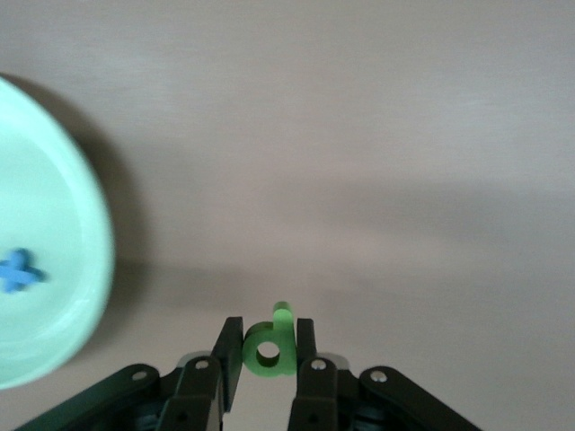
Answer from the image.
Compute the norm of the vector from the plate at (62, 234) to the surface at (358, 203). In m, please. Around 0.187 metres, point to point.
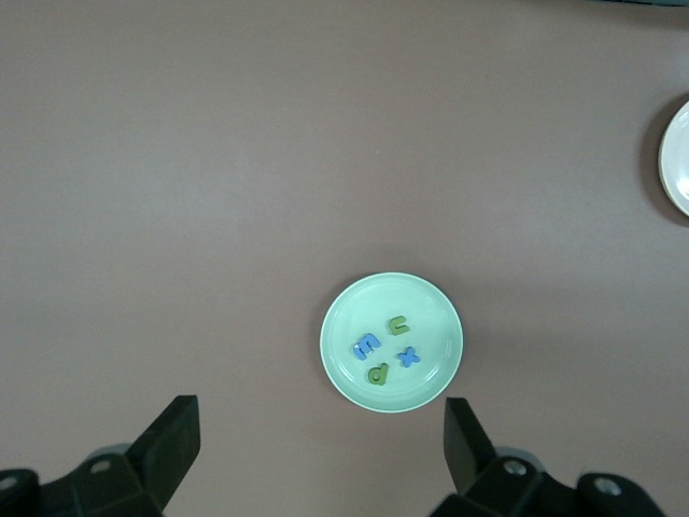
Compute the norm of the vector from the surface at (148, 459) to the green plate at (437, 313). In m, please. Around 0.519 metres, point to point.
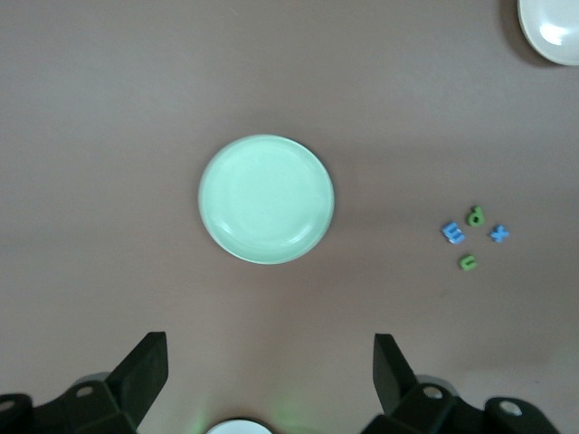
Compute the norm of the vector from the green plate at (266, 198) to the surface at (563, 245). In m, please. Around 0.540 metres, point to point.
